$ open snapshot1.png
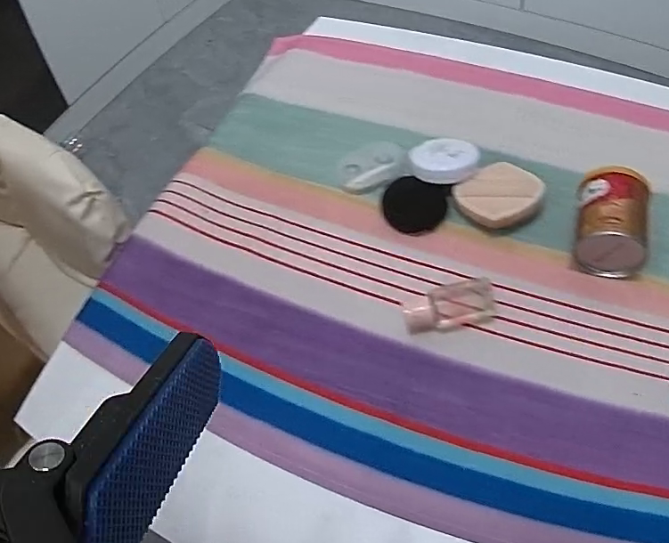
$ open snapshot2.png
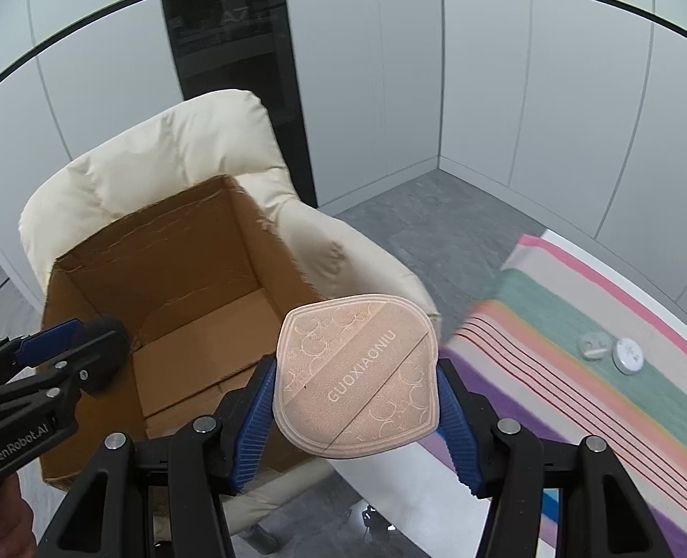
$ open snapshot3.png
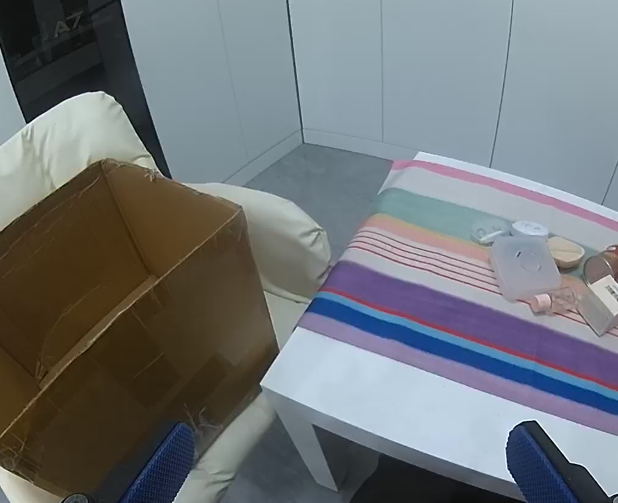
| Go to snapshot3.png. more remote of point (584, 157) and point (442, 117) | Point (442, 117). |
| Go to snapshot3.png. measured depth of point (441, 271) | 447 mm. |
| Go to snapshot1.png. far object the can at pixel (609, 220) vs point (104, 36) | Point (104, 36). |
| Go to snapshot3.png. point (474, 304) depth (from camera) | 403 mm. |
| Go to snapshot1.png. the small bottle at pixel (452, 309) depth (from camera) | 368 mm. |
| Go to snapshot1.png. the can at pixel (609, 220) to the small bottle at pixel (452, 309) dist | 123 mm. |
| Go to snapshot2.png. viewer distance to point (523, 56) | 836 mm. |
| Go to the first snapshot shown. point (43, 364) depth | 416 mm. |
